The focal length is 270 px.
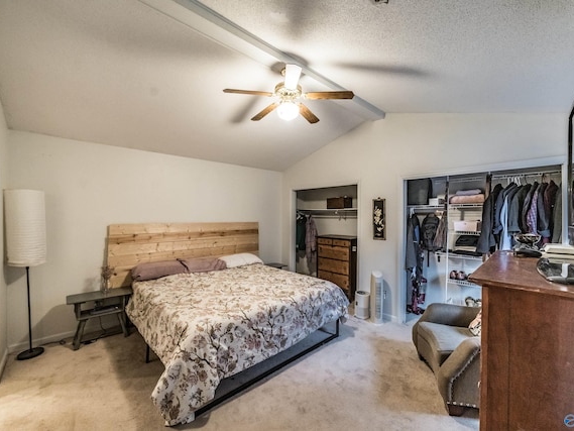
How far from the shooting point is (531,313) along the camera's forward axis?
0.80 meters

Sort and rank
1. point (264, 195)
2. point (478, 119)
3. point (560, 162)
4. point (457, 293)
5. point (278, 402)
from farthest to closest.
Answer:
point (264, 195) > point (457, 293) > point (478, 119) > point (560, 162) > point (278, 402)

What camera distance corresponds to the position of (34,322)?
2.95 m

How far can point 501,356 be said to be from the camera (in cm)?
82

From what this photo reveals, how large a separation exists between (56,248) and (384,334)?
4006 millimetres

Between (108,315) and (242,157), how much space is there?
289 centimetres

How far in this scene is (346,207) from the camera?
4.69 meters

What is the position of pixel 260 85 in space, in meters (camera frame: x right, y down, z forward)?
(-0.26, -1.29, 2.64)

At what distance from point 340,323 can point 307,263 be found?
87.3 inches

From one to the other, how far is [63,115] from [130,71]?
1.09 meters

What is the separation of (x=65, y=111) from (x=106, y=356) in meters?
2.52

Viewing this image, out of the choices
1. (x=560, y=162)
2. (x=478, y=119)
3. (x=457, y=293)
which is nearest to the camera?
(x=560, y=162)

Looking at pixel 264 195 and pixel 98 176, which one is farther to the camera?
pixel 264 195

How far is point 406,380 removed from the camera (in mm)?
2378

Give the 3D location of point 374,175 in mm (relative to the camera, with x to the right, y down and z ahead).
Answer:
(1266, -581, 3831)

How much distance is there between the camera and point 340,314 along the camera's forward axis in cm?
315

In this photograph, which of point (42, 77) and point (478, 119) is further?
point (478, 119)

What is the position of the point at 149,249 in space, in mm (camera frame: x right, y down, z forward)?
(-1884, 472, 3660)

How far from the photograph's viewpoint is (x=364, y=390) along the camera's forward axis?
224 centimetres

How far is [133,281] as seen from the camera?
10.9 feet

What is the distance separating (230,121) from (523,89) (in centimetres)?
286

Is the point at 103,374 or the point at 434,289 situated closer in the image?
the point at 103,374

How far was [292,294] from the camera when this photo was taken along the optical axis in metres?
2.78
